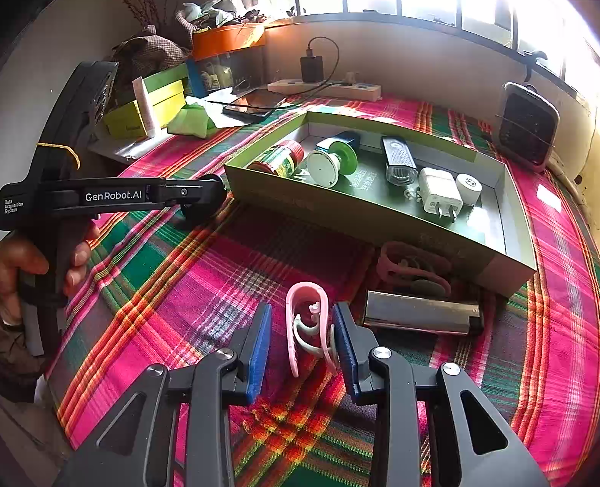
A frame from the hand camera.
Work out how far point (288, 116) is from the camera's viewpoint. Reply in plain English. It's roughly 338 millimetres from the lens.
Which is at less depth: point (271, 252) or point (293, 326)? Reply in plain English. The nearer one is point (293, 326).
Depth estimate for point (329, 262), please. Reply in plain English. Around 151 millimetres.
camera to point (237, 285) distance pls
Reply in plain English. 145 millimetres from the camera.
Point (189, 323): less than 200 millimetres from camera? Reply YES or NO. YES
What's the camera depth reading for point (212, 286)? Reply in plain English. Looks like 146 millimetres.
